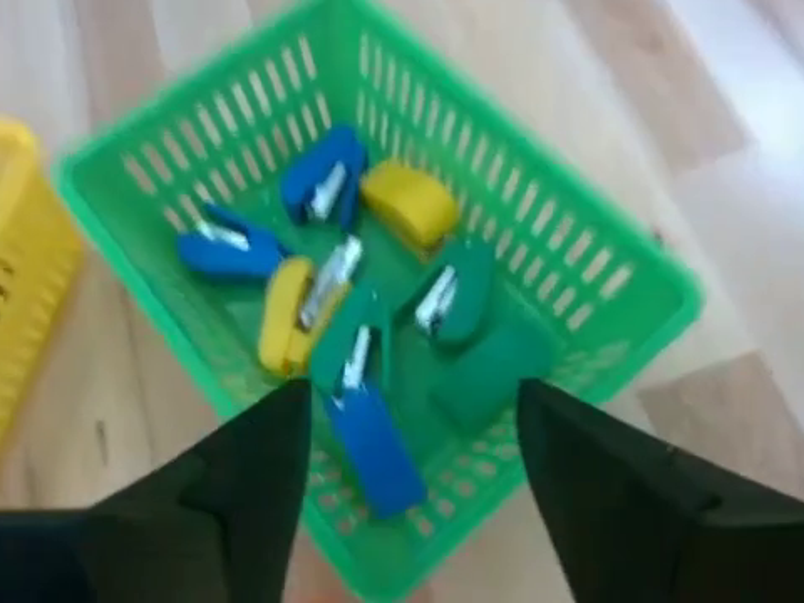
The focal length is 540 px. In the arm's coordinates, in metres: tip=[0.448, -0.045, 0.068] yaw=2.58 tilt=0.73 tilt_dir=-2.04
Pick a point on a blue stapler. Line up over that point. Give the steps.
Blue stapler: at (374, 444)
Where the gripper would land: (419, 448)
Error right in the picture ~ -0.013 m
Error up in the picture ~ -0.001 m
Picture right, in the arm's axes = (cos(yaw), sin(yaw)) = (cos(2.58), sin(2.58)) = (-0.846, 0.533)
Picture up, in the arm's axes = (-sin(yaw), cos(yaw)) = (-0.533, -0.846)
Move = error right * picture right + error up * picture up = -0.013 * (-0.846, 0.533) + (-0.001) * (-0.533, -0.846) = (0.012, -0.006) m
Goal = tip + move = (0.448, -0.045) + (0.012, -0.006) = (0.460, -0.051) m
Length of the move = sqrt(0.012**2 + (-0.006)**2) = 0.013 m
Already lined up (within 0.02 m)? 0.013 < 0.02, so yes
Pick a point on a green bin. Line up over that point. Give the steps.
Green bin: at (592, 235)
Where the gripper would land: (419, 448)
Error right in the picture ~ 0.050 m
Error up in the picture ~ 0.052 m
Picture right, in the arm's axes = (cos(yaw), sin(yaw)) = (cos(2.58), sin(2.58)) = (-0.846, 0.533)
Picture up, in the arm's axes = (-sin(yaw), cos(yaw)) = (-0.533, -0.846)
Move = error right * picture right + error up * picture up = 0.050 * (-0.846, 0.533) + 0.052 * (-0.533, -0.846) = (-0.070, -0.017) m
Goal = tip + move = (0.448, -0.045) + (-0.070, -0.017) = (0.378, -0.062) m
Length of the move = sqrt((-0.070)**2 + (-0.017)**2) = 0.072 m
Already lined up (within 0.02 m)? 0.072 >= 0.02, so no
